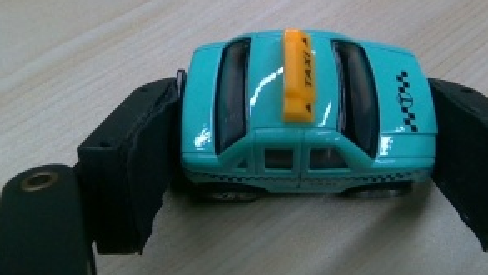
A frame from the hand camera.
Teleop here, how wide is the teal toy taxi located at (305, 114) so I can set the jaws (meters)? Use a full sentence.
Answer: The teal toy taxi located at (305, 114) is roughly 0.035 meters across.
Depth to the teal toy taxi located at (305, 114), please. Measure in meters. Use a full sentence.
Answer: In camera coordinates, the teal toy taxi located at (305, 114) has a depth of 0.069 meters.
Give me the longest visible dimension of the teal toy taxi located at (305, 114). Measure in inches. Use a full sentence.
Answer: In real life, the teal toy taxi located at (305, 114) is about 2.2 inches long.
